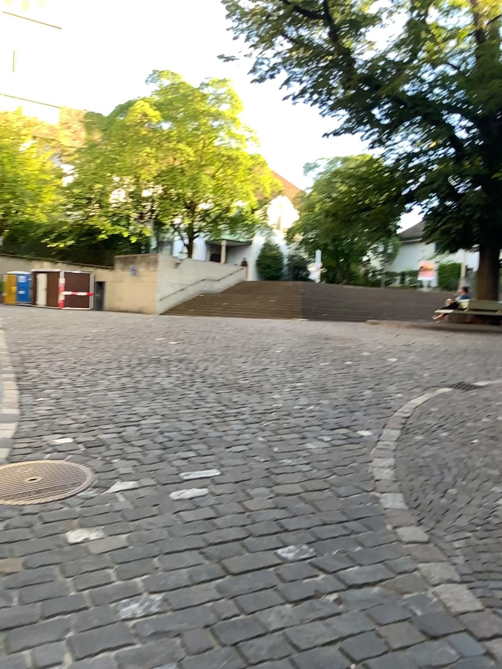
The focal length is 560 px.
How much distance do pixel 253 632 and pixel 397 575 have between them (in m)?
0.82

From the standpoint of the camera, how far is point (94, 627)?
2.06 metres

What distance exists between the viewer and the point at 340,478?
12.2 feet

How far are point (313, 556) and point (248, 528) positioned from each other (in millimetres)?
401

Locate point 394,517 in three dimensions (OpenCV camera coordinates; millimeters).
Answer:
(823, 1082, 3156)

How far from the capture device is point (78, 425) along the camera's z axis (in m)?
4.52

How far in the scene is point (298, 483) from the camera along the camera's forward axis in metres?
3.58

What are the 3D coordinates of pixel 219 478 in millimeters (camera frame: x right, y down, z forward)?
(-195, 969, 3559)

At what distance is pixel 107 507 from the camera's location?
3064 millimetres

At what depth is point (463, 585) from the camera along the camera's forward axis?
8.13 ft

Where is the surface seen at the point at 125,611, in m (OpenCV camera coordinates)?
(-0.48, 1.11, 2.16)

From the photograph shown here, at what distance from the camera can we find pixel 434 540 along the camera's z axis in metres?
2.89

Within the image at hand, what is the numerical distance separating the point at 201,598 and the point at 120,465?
1.58 metres

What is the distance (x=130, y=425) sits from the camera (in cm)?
457

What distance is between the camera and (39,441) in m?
4.12

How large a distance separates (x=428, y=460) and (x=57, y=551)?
2.67m
